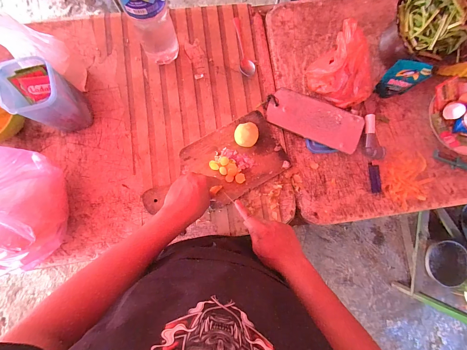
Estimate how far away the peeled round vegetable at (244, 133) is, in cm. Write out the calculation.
Opposite edges: (246, 122), (246, 147)
Actual size across the view ≈ 5.9 cm
Size in the image = 147 − 122 = 25 px
Focal length ≈ 230 px
Depth = focal length × actual size / size in the image = 230 × 5.9 / 25 = 54.3 cm
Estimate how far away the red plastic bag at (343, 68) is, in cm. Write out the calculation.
Opposite edges: (345, 19), (344, 108)
Actual size across the view ≈ 20.4 cm
Size in the image = √((345 − 344)² + (108 − 19)²) = 89 px
Depth = focal length × actual size / size in the image = 230 × 20.4 / 89 = 52.7 cm
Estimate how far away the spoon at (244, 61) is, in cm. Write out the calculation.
Opposite edges: (233, 18), (252, 75)
Actual size across the view ≈ 15.6 cm
Size in the image = √((252 − 233)² + (75 − 18)²) = 60 px
Depth = focal length × actual size / size in the image = 230 × 15.6 / 60 = 59.8 cm
